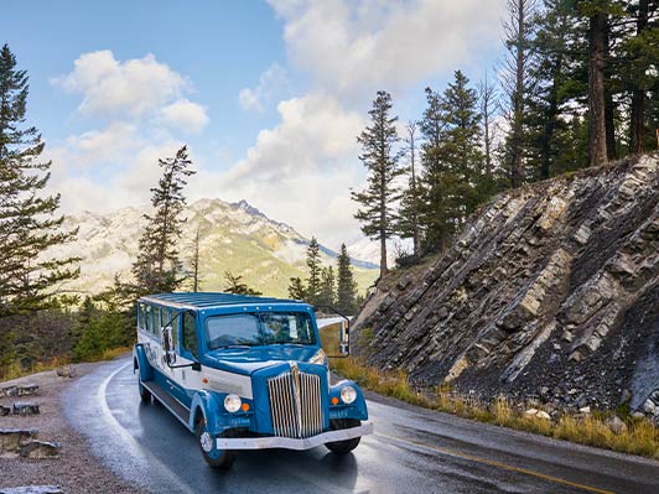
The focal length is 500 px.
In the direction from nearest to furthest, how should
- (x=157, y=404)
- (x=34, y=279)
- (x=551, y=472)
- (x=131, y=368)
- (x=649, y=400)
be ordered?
(x=551, y=472) < (x=649, y=400) < (x=157, y=404) < (x=131, y=368) < (x=34, y=279)

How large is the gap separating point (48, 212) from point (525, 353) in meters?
29.9

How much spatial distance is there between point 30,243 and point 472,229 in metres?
25.3

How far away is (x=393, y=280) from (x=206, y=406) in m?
31.4

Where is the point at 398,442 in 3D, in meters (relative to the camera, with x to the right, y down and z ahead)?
(1.29, 3.71, 9.47)

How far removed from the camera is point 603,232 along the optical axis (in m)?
15.5

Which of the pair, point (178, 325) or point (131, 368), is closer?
point (178, 325)

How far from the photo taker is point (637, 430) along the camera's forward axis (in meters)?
9.01

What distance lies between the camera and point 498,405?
1183 centimetres

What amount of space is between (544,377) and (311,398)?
7.42 metres

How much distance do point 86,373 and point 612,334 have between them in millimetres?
20009

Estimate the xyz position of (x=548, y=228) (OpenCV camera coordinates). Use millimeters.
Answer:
(7669, -650, 17839)

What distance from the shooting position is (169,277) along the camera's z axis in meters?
46.0

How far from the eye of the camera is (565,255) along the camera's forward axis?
15.9 metres

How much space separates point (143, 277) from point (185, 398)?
38.9 meters

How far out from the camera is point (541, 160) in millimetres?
35499

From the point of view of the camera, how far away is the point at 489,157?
4524 cm

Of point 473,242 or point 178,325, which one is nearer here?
point 178,325

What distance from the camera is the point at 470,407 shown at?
1272 centimetres

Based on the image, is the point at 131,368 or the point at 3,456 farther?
the point at 131,368

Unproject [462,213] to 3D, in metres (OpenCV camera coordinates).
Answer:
(11.04, -2.78, 41.89)

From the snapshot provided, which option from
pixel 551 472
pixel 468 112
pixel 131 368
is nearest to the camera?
pixel 551 472

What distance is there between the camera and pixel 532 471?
7647 mm
